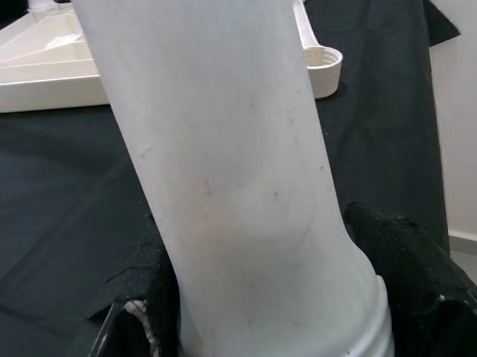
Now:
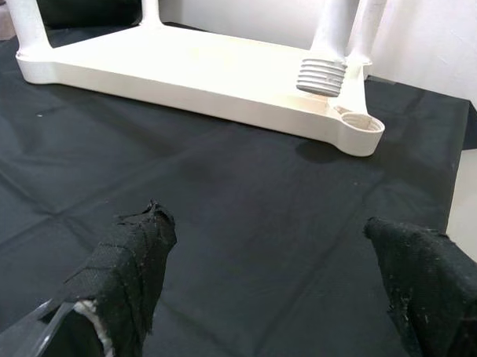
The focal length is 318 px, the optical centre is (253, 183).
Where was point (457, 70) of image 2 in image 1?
out of view
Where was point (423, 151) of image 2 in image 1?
[390, 67]
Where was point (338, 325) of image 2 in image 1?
hidden
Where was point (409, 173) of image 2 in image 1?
[381, 101]
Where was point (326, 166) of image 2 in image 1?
hidden
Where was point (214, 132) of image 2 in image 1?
hidden
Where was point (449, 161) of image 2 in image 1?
[421, 71]
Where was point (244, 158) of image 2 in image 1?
hidden
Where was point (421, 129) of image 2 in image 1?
[380, 41]
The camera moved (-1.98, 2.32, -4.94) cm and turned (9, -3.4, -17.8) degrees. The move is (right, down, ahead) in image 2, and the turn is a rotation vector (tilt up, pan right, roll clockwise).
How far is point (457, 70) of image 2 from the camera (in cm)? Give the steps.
Match in image 1: out of view, so can't triangulate
Estimated depth ≈ 63.1 cm
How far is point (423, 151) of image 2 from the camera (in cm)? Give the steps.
Match in image 1: (390, 67)
Lens distortion: small
With the camera's turn undone = (390, 67) rotated by (-9, 3.4, 17.8) degrees = (429, 167)
Parallax in y = 167 - 151 = 16 px
Pixels from centre = 167 - 183 = -16 px
Depth = (focal length · move down - pixels from centre · move ahead) / parallax = (318 · 2.32 - (-16) · (-4.94)) / 16 = (737.76 - 79.04) / 16 = 658.72 / 16 = 41.2 cm
